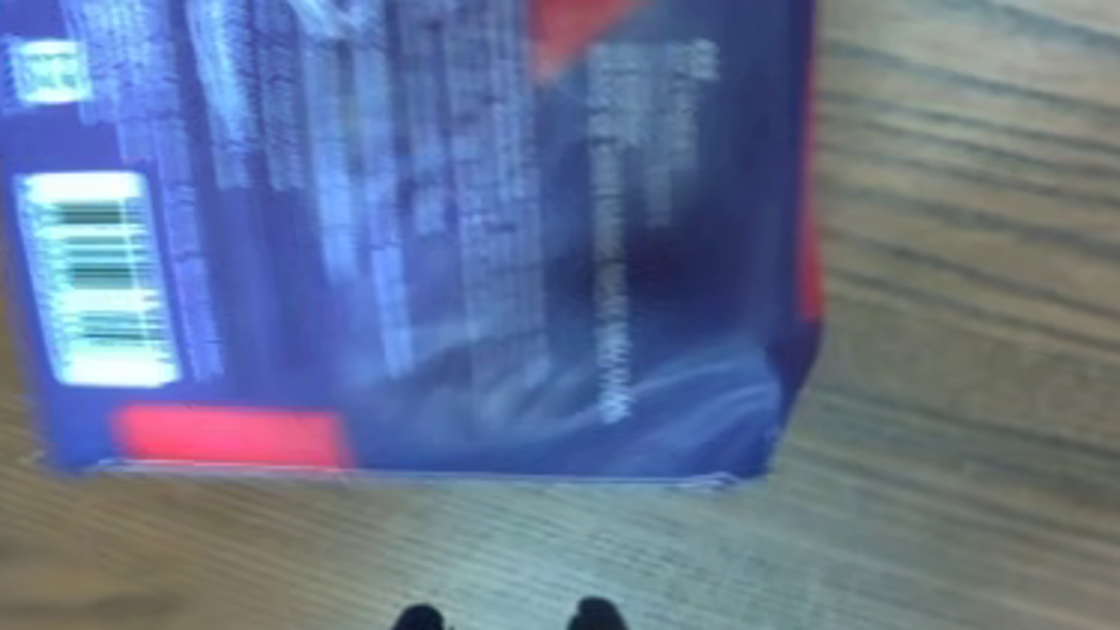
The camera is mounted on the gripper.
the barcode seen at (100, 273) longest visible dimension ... 0.032m
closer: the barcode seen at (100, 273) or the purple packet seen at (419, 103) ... The purple packet
